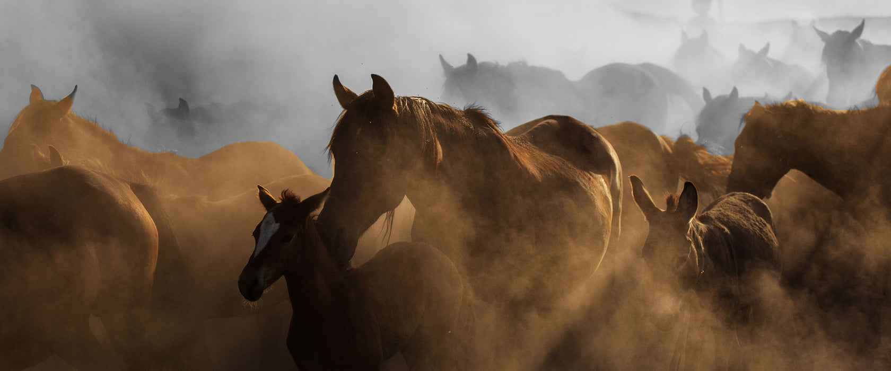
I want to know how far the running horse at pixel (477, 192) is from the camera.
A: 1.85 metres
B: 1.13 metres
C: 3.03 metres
A
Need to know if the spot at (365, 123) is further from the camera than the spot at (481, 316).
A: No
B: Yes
A
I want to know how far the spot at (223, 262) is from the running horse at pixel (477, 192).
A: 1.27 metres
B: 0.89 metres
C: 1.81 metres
A
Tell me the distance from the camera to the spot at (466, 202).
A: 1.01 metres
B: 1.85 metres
B
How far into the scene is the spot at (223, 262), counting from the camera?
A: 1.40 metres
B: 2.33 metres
B
